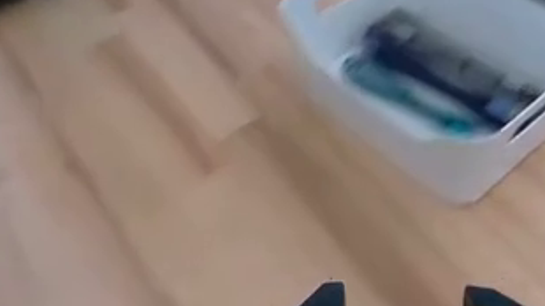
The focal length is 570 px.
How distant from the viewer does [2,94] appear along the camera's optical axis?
1.777 feet

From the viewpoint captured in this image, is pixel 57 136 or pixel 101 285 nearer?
pixel 101 285

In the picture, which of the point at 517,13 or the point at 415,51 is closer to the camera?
the point at 517,13

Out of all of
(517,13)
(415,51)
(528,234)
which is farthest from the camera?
(415,51)

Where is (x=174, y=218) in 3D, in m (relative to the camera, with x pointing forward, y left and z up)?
(0.425, 0.068, -0.048)

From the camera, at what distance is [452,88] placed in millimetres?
442

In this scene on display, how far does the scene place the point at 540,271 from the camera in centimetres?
35.0

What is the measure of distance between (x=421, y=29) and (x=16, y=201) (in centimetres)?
34.9

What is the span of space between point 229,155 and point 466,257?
197 mm

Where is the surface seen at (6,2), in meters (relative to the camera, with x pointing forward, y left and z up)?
(0.633, 0.262, 0.148)

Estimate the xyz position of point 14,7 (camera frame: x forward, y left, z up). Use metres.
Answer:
(0.624, 0.251, 0.142)

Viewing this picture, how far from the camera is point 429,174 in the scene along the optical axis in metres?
0.39

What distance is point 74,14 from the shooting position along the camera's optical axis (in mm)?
603

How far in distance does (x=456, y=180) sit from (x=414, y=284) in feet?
0.25

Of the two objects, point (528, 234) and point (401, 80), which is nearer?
point (528, 234)

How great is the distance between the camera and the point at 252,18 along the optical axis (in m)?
0.56

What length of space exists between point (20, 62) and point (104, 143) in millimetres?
145

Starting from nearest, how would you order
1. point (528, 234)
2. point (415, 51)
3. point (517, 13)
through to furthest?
1. point (528, 234)
2. point (517, 13)
3. point (415, 51)

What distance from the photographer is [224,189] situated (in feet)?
1.43

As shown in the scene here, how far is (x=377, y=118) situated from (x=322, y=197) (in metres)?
0.07

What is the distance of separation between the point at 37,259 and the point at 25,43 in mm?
250

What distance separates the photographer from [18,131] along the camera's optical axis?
50.9 centimetres

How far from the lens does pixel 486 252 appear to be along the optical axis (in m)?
0.37
